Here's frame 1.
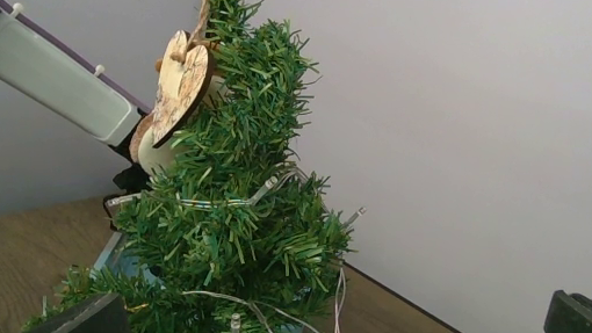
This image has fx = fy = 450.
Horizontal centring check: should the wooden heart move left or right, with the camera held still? Right.
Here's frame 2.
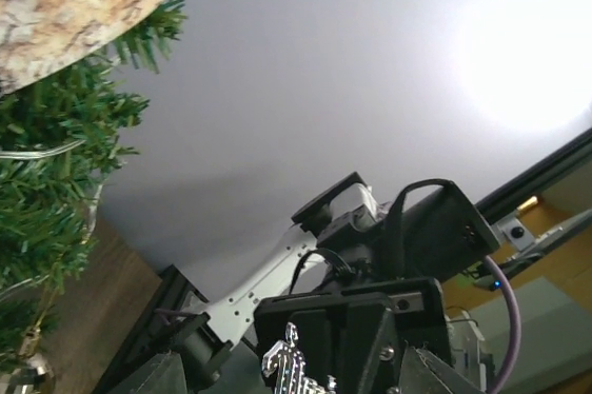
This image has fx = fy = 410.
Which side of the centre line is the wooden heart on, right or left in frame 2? Left.
